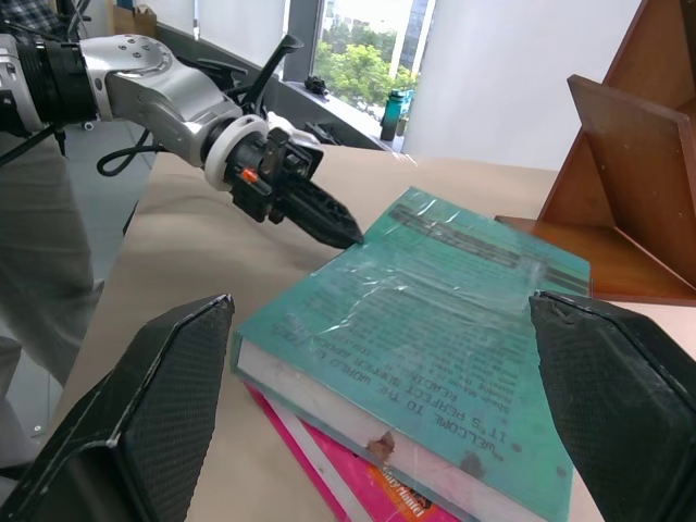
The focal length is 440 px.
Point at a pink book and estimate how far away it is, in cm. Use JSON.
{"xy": [361, 494], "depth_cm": 20.0}
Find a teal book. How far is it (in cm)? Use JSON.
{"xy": [402, 348], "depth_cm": 23.4}
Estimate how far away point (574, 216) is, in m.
0.549
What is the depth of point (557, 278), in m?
0.329
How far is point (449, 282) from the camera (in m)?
0.298
